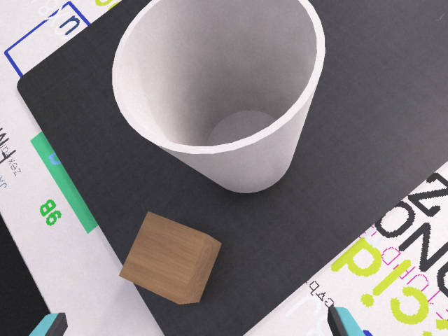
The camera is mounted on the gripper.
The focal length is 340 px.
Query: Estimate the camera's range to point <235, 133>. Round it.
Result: 24 cm
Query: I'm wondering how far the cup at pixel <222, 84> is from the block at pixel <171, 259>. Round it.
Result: 11 cm
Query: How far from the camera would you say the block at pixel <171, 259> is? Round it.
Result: 18 cm
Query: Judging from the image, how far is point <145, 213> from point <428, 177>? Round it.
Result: 18 cm
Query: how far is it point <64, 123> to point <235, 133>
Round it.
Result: 14 cm
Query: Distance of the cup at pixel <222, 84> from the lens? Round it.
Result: 22 cm
